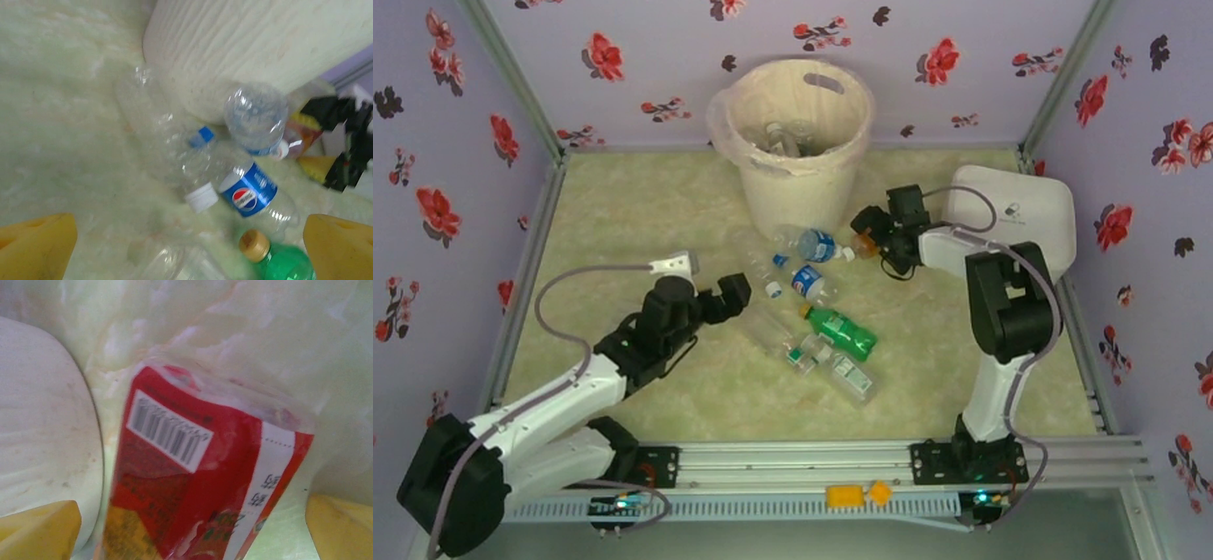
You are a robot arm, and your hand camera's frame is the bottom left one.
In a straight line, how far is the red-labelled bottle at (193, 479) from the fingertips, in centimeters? 4.3
